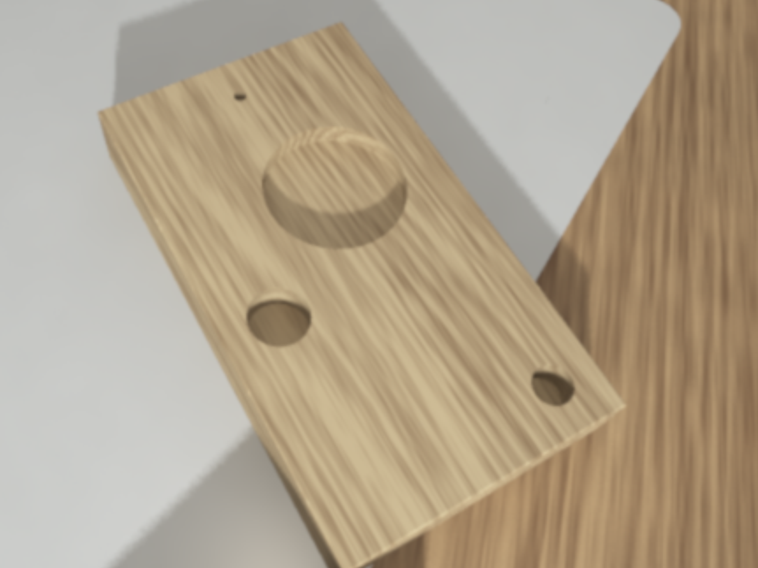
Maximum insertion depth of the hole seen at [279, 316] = 12 mm
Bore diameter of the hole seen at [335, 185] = 48 mm
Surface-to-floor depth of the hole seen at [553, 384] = 12 mm
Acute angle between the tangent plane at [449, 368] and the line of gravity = 90°
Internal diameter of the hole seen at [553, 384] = 13 mm
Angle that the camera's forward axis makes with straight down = 28°
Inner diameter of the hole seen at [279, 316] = 19 mm
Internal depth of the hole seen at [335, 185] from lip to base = 8 mm
